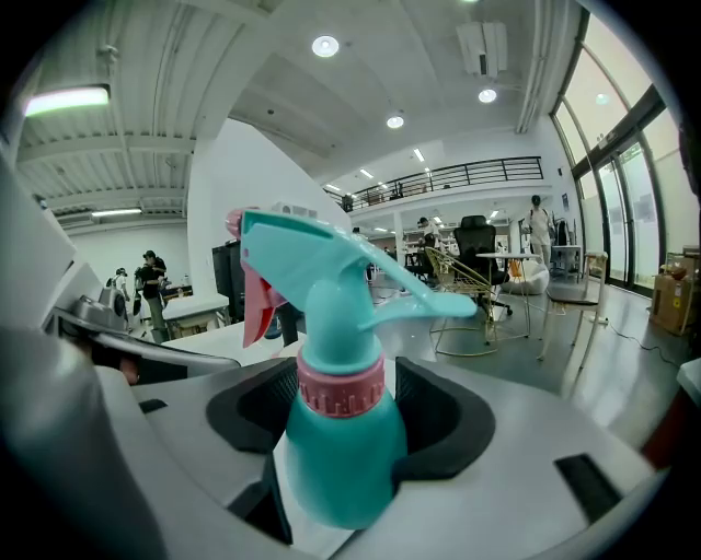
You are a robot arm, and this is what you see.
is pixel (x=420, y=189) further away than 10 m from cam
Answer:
no
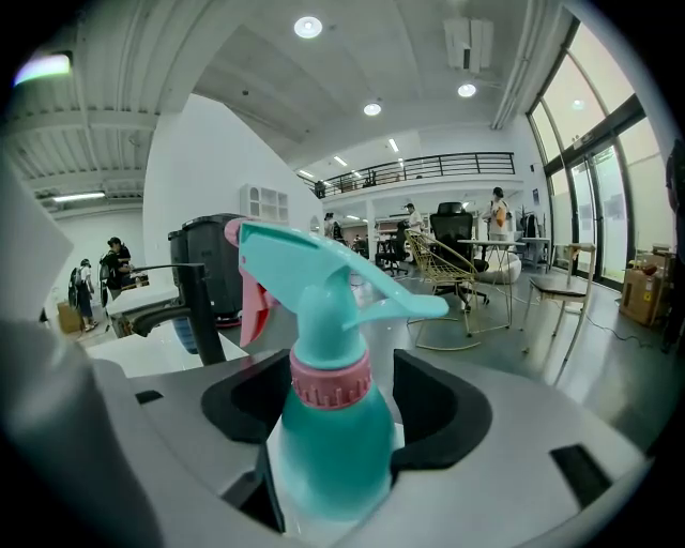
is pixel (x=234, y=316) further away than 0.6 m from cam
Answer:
yes
